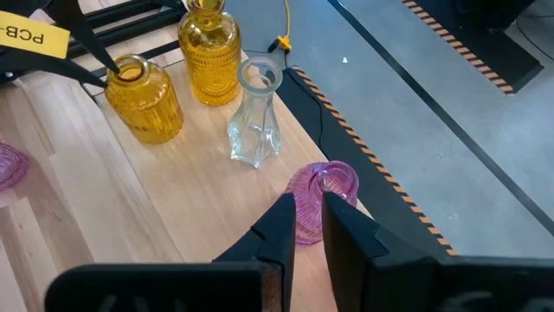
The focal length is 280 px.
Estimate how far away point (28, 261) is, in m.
0.381
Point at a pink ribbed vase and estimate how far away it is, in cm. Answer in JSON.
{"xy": [324, 177], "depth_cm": 20.1}
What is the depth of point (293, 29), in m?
1.807
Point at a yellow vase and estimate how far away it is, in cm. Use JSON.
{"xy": [209, 27], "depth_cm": 26.7}
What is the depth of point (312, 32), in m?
1.819
